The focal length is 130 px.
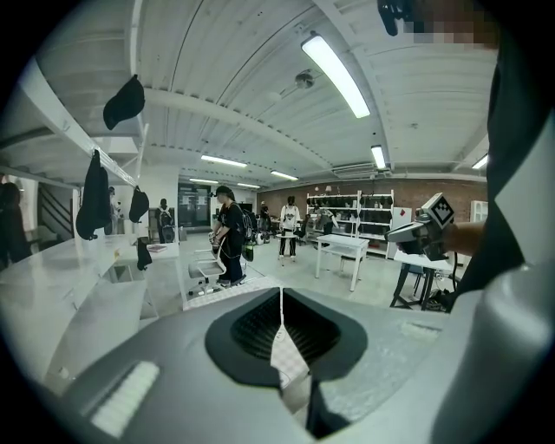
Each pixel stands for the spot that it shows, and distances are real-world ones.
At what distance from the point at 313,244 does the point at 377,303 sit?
3.031m

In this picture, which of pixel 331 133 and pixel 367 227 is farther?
pixel 367 227

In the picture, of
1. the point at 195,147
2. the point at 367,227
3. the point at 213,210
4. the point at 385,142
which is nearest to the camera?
the point at 385,142

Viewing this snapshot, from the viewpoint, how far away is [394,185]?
2.956 m

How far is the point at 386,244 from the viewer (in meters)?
3.175

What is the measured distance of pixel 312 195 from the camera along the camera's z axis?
471.8 centimetres

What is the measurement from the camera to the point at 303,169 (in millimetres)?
4394

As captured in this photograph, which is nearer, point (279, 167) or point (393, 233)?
point (393, 233)

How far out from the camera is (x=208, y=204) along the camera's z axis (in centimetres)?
467.6

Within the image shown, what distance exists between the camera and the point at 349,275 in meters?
2.287

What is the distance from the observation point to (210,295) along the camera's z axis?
77.5 cm

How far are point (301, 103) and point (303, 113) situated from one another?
0.701 feet

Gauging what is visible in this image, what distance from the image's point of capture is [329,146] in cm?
275.6

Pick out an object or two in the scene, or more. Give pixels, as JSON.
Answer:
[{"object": "cloth", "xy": [285, 356]}]

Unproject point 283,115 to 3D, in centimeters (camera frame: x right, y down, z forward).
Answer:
(7.6, -178.1, 189.3)

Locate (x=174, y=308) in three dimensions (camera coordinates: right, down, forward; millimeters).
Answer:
(-1319, 1125, 1212)

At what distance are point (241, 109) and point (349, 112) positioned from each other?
5.716ft

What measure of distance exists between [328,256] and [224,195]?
2948mm
